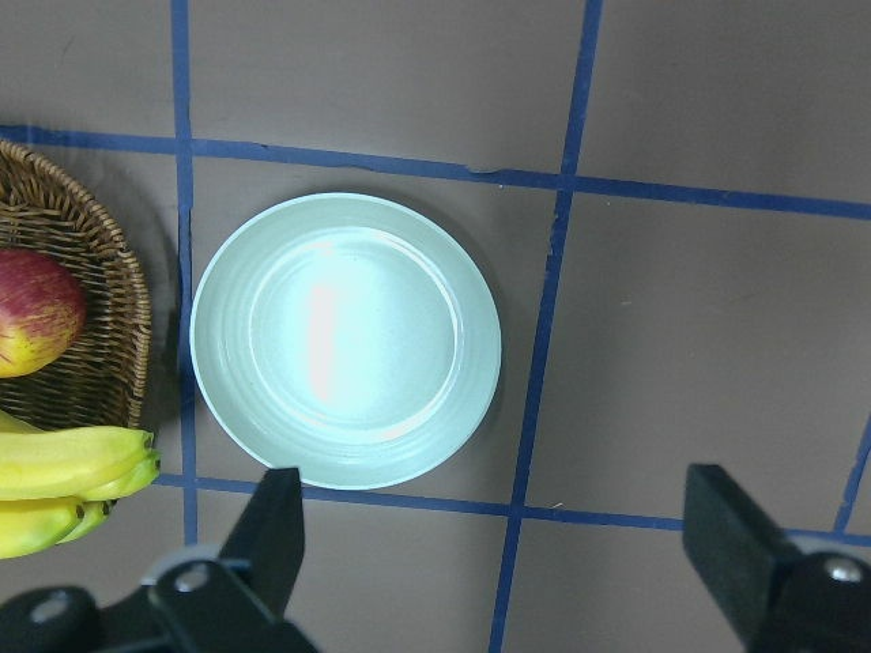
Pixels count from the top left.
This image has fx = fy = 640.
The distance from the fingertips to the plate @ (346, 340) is 27.6 cm.
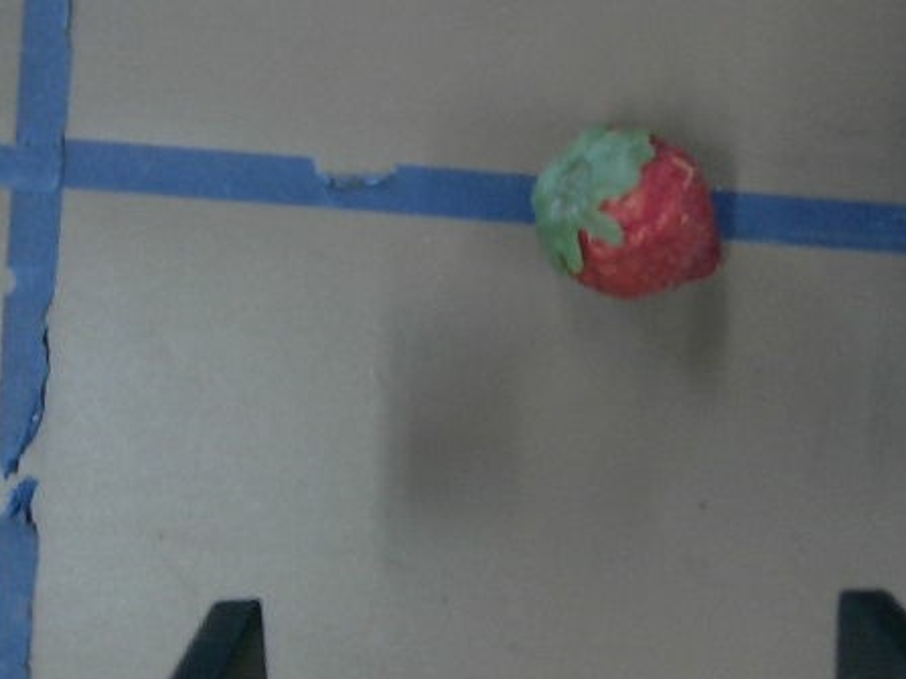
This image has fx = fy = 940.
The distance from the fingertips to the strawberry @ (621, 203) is 7.2 cm.
